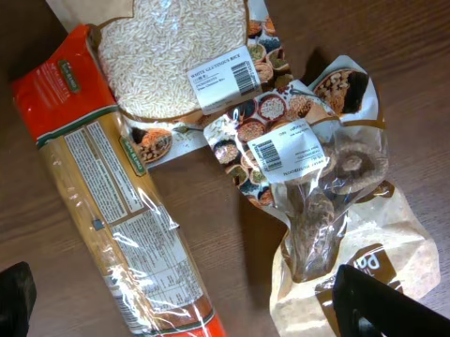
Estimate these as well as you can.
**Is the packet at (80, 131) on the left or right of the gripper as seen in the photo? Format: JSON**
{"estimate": "left"}

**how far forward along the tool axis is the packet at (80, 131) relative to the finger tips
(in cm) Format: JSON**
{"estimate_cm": 14.1}

